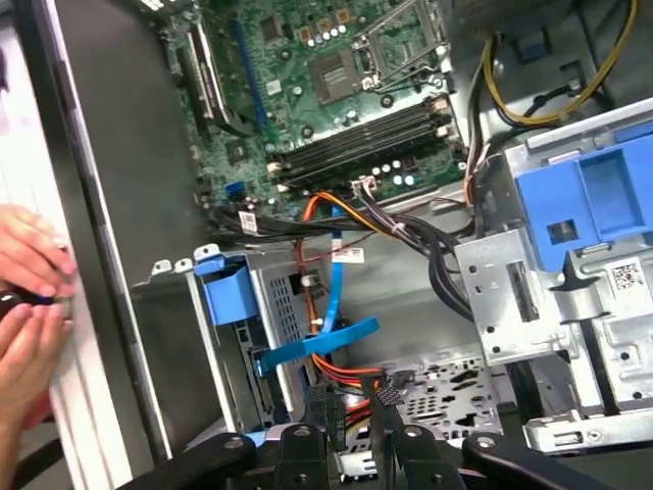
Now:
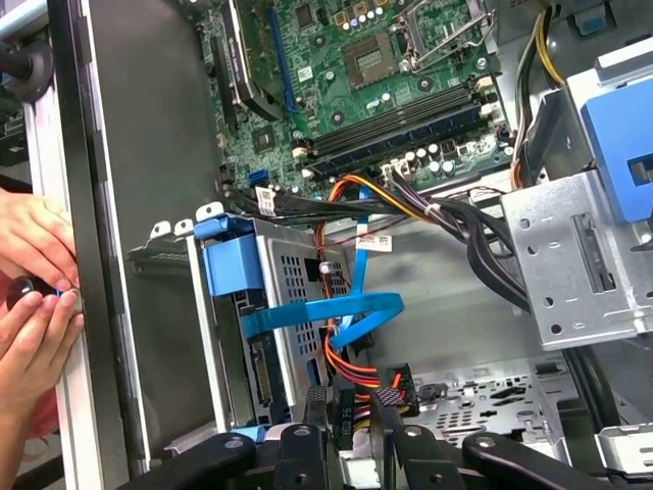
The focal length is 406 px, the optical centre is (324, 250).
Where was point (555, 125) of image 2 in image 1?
[496, 176]
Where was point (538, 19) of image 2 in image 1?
[486, 47]
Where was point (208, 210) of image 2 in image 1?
[205, 251]
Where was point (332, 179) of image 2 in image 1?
[305, 192]
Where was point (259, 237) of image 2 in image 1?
[252, 272]
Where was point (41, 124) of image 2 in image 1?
out of view
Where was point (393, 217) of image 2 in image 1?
[363, 233]
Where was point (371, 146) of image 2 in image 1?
[341, 164]
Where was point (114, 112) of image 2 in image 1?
[102, 154]
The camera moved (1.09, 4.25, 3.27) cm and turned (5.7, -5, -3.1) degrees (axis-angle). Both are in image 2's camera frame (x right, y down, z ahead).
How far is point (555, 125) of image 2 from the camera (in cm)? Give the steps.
Same point in image 1: (496, 176)
Lens distortion: small
Corrected for the turn = (496, 176) rotated by (-5.7, 5, 3.1) degrees = (540, 226)
Shift in y = 226 - 125 = 101 px
Pixels from centre = 226 - 250 = -24 px
Depth = (focal length × move down - pixels from centre × move ahead) / shift = (406 × 4.25 - (-24) × 3.27) / 101 = (1725.5 - (-78.48)) / 101 = 1803.98 / 101 = 17.9 cm
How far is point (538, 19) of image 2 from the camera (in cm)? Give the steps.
Same point in image 1: (486, 47)
Lens distortion: small
Corrected for the turn = (486, 47) rotated by (-5.7, 5, 3.1) degrees = (530, 98)
Shift in y = 98 - 19 = 79 px
Pixels from centre = 98 - 250 = -152 px
Depth = (focal length × move down - pixels from centre × move ahead) / shift = (406 × 4.25 - (-152) × 3.27) / 79 = (1725.5 - (-497.04)) / 79 = 2222.54 / 79 = 28.1 cm
